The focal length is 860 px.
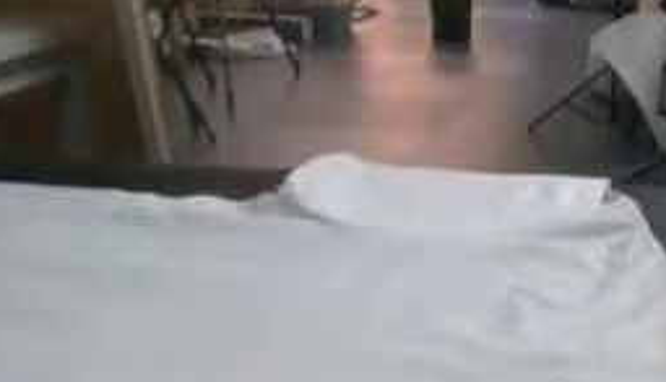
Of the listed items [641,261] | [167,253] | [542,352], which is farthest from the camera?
[167,253]

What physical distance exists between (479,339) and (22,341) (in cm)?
19.0

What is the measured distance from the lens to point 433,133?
3439 millimetres

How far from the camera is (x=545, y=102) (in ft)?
12.373

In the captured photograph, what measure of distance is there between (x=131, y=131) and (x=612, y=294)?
895 millimetres

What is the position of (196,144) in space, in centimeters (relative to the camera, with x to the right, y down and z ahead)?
(-48.8, -17.4, 345.3)

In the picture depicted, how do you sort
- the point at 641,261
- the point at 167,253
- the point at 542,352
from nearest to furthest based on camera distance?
the point at 542,352 → the point at 641,261 → the point at 167,253

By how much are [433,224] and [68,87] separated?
88.9cm

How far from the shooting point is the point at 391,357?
0.347 meters

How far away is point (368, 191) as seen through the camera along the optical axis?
0.514 m

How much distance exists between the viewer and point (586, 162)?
300.3 cm

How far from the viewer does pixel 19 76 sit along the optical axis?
1129 millimetres

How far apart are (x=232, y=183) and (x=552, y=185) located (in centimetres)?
19.7

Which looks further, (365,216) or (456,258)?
(365,216)

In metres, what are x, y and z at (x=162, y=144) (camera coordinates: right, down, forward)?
(-0.204, -0.058, 1.159)

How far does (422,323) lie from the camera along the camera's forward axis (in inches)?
14.52

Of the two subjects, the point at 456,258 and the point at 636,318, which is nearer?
the point at 636,318

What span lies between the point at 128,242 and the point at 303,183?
0.101 metres

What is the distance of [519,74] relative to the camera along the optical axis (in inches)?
170.61

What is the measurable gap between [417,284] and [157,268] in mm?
129

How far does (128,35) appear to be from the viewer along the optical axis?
3.628 ft

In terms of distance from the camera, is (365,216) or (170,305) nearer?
(170,305)

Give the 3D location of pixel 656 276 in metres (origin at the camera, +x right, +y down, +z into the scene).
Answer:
(0.153, 0.041, 0.384)
